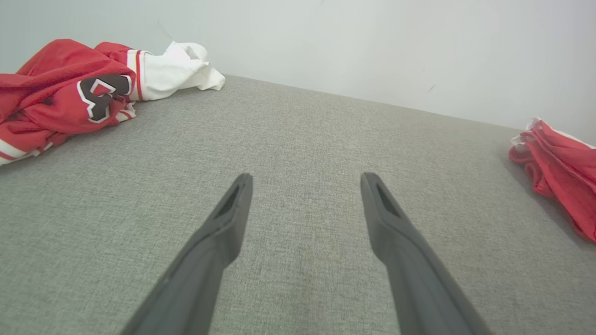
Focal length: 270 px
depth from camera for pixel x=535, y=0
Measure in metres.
0.482 m
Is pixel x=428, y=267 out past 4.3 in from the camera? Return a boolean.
False
